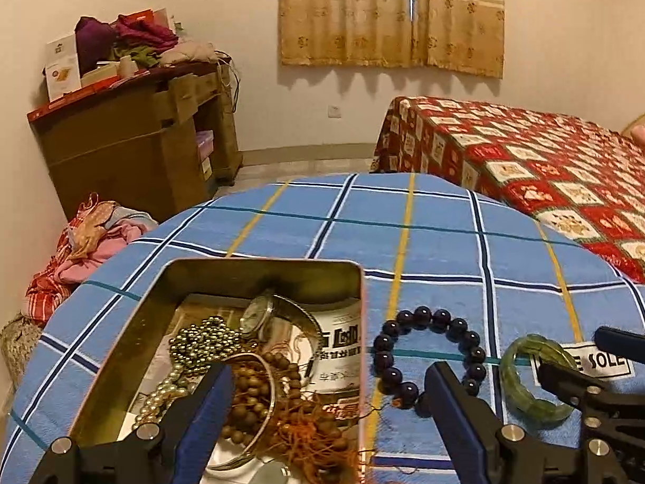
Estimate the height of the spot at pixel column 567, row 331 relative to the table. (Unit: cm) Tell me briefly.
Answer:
Its height is 0.0 centimetres.
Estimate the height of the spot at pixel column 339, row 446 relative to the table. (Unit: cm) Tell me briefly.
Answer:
It's 2.2 centimetres up.
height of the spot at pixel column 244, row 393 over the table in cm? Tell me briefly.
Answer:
It's 2.7 centimetres up.
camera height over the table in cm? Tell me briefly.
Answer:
It's 17.8 centimetres up.
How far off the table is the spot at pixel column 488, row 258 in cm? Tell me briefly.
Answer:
Its height is 0.0 centimetres.
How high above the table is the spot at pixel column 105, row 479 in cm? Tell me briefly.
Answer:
It's 10.3 centimetres up.
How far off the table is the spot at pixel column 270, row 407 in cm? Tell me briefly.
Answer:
Its height is 2.7 centimetres.
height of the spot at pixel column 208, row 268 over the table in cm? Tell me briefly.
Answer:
Its height is 3.3 centimetres.
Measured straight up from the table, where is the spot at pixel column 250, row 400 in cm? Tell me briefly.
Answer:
It's 2.7 centimetres up.
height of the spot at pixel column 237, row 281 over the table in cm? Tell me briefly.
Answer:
It's 2.1 centimetres up.
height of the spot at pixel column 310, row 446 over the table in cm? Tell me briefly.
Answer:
It's 2.0 centimetres up.
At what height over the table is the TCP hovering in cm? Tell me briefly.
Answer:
The drop is 6.5 centimetres.
